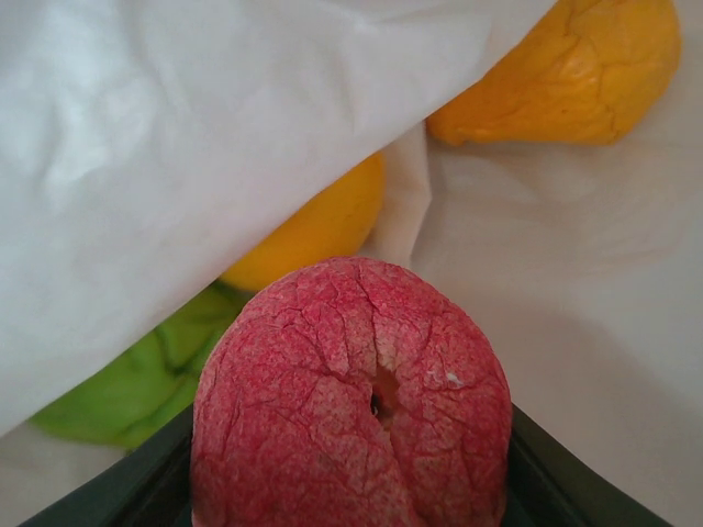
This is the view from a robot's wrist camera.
[request] Which one is more distant from the lens: the yellow-orange pear @ (560, 66) or the pink-red fruit @ (352, 401)? Tell me briefly.
[reply] Looks like the yellow-orange pear.
[request] Which has the lower depth value, the green apple @ (126, 384) or pixel (605, 177)? Answer in a sentence.
[reply] That's the green apple @ (126, 384).
[request] What's the distance between the green apple @ (126, 384) and the yellow-orange pear @ (560, 66)? Report lengths in inches. Answer in a sentence.
[reply] My estimate is 6.4 inches.
[request] does pixel (236, 425) sit closer to the lens than pixel (587, 19) does
True or false?
[reply] True
[request] Kindly provide the distance between the pink-red fruit @ (352, 401) and pixel (587, 19). Report lengths in inches. Tell me briefly.
[reply] roughly 5.3 inches
[request] Looking at this photo, is pixel (163, 346) farther from the camera than pixel (480, 170)? True or false?
[reply] False
[request] What is the Euclidean distance between pixel (163, 346) and pixel (480, 170)? Report lengths in inches. Answer in a sentence.
[reply] I'd say 5.6 inches.
[request] Has pixel (323, 63) got more than 1.6 inches of space between it and the camera? True or false?
[reply] True
